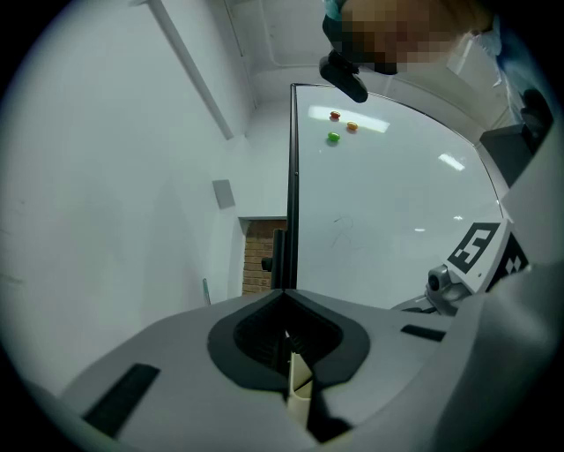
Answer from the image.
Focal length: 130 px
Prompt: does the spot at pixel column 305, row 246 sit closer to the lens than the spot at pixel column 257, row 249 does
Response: Yes.

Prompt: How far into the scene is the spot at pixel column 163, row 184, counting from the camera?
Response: About 19 in.

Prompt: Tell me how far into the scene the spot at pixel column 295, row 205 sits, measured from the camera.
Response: About 9 in.

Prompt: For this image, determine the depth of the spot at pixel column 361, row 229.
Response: About 8 in.

